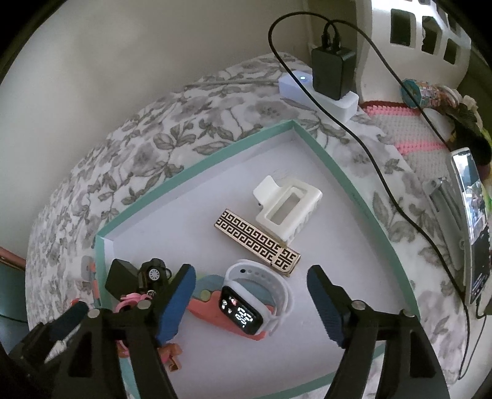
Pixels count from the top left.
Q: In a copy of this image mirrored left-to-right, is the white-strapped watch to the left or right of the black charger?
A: right
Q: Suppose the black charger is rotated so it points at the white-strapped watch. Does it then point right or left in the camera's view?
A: left
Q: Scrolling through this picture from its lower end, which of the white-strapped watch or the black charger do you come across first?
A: the white-strapped watch
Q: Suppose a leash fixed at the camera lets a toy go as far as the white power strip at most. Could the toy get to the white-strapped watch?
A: yes
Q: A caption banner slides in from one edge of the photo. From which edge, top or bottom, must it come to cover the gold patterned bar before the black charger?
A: bottom
